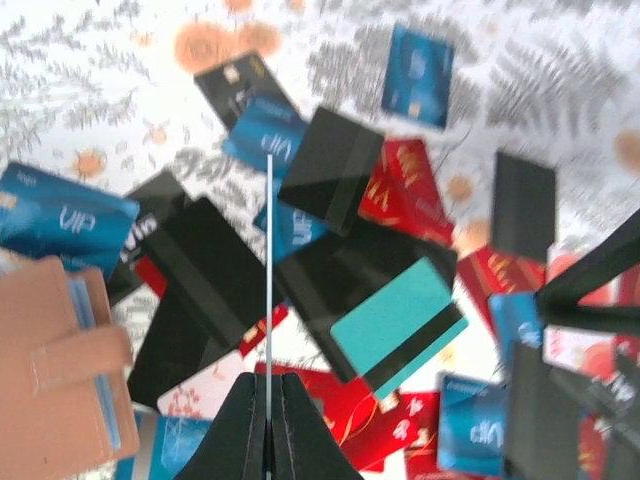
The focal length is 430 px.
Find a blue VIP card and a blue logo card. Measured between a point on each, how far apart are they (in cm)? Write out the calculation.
Blue VIP card: at (417, 80), depth ≈ 33.9 cm
Blue logo card: at (270, 129), depth ≈ 30.3 cm
Offset across the image ≈ 12.6 cm
Depth offset = 33.9 - 30.3 = 3.6 cm
Distance = sqrt(offset across the image^2 + depth offset^2) = sqrt(12.6^2 + 3.6^2) = 13.1 cm
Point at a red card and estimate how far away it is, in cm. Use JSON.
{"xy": [402, 202], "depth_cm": 30.5}
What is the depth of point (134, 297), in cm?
25.7
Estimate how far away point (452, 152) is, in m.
0.325
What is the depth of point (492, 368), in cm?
28.3
